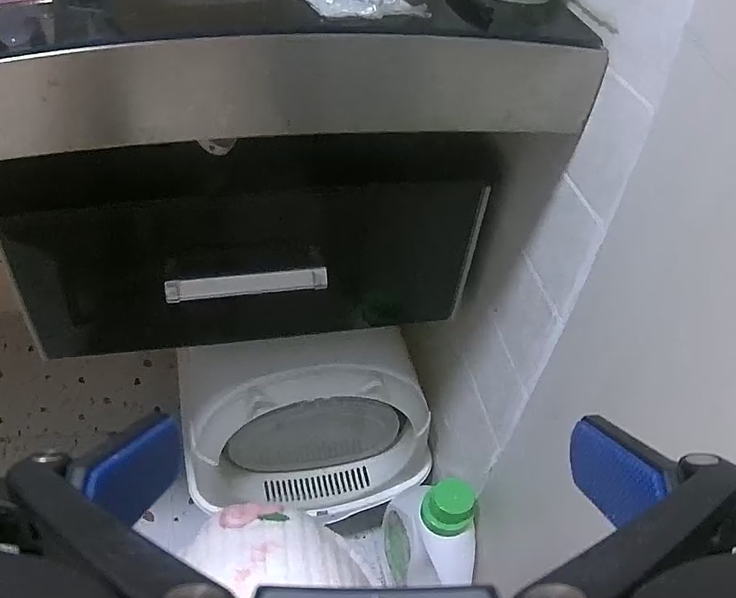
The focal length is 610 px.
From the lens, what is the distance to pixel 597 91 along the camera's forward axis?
0.413 m

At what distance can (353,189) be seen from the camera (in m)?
0.532

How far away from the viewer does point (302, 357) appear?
0.716m

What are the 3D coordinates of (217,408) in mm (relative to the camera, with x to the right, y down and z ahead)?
(-179, 130, 708)

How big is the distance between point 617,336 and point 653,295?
2.23 inches

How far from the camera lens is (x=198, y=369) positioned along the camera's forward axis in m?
0.752

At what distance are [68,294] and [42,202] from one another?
0.332 feet

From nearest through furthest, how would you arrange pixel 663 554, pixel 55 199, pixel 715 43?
pixel 663 554 < pixel 715 43 < pixel 55 199

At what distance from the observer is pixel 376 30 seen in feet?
1.152

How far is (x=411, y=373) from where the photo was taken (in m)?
0.793

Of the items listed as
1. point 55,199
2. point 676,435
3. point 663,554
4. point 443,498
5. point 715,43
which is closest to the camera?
point 663,554

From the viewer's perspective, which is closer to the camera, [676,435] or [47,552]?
[47,552]

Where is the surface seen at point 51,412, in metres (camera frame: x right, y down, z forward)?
(-0.579, 0.210, 1.008)

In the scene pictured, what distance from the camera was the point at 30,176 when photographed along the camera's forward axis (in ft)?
1.622

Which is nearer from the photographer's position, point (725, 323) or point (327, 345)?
point (725, 323)

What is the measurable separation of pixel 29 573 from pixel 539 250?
0.518 metres

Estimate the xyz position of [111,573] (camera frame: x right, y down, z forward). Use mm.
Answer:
(-30, 32, 62)

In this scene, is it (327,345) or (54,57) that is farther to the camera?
(327,345)

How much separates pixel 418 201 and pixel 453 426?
359 mm

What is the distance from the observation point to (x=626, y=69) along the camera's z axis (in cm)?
37.5

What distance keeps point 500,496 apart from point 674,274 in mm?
387

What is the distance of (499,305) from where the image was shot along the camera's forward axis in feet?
2.058

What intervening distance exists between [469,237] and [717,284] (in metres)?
0.314
